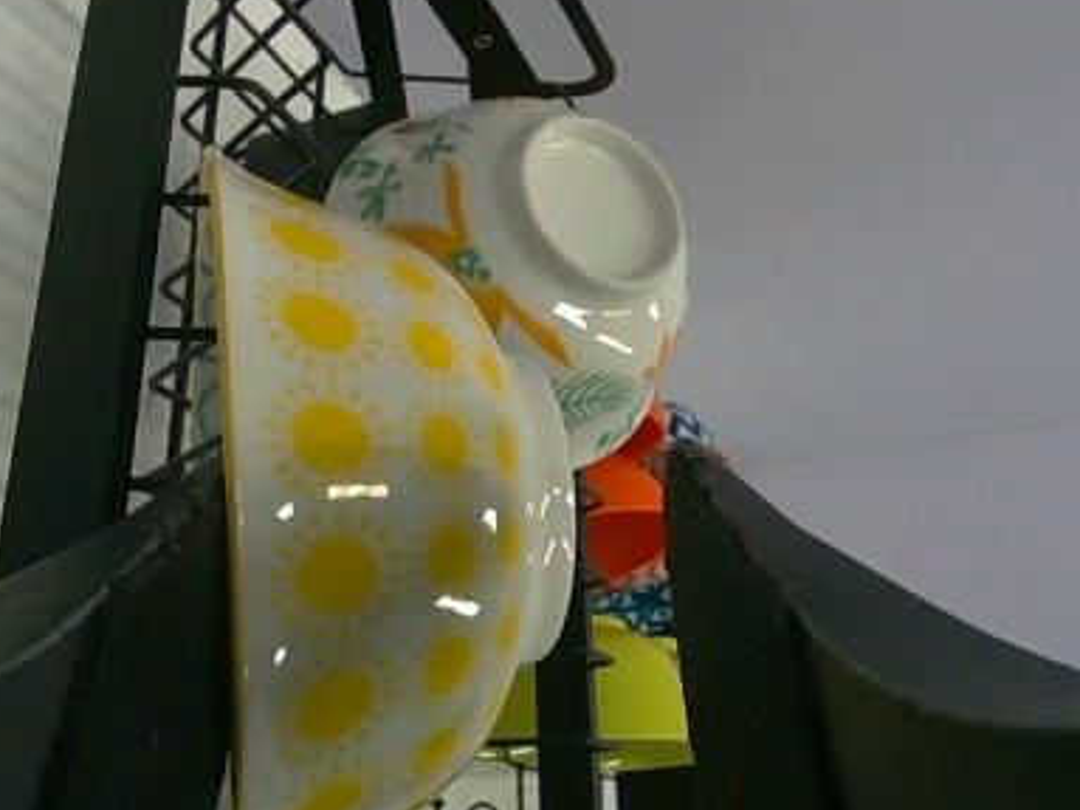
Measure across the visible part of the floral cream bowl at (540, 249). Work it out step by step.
True span ≈ 10.0 cm
Edge pixels: (430, 117), (664, 362)
Span in pixels = sqrt((664 - 430)^2 + (362 - 117)^2) = 339 px
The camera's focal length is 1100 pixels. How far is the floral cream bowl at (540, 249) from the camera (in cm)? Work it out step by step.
Distance = focal length * true span / span in pixels = 1100 * 10.0 / 339 = 32.4 cm
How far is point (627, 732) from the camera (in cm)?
43.4
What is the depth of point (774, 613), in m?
0.087
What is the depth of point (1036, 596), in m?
1.014
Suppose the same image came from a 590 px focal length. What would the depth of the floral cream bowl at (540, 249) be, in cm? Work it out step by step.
Distance = focal length * true span / span in pixels = 590 * 10.0 / 339 = 17.4 cm
